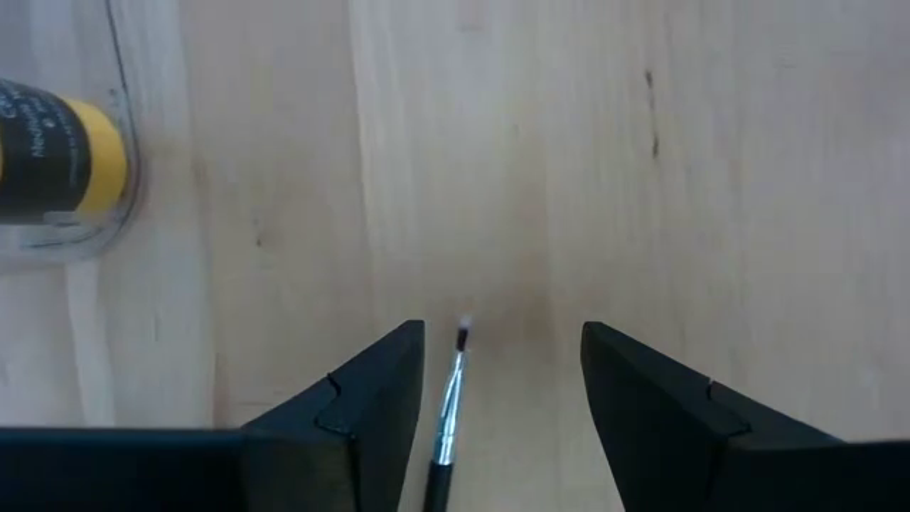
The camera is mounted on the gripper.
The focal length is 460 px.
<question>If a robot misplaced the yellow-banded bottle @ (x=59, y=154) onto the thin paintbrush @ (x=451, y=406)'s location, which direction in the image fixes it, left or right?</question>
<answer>left</answer>
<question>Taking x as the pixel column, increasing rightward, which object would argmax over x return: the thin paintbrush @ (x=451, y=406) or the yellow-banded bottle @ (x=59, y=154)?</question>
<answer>the thin paintbrush</answer>
